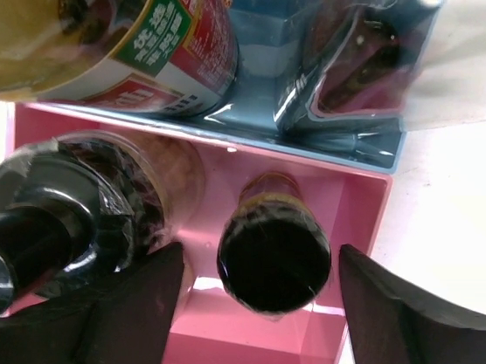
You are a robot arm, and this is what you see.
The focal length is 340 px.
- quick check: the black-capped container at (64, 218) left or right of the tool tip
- Left for the black-capped container at (64, 218).
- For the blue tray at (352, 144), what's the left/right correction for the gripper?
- 5.0 cm right, roughly.
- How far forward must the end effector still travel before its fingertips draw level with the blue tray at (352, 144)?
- Something like 6.8 cm.
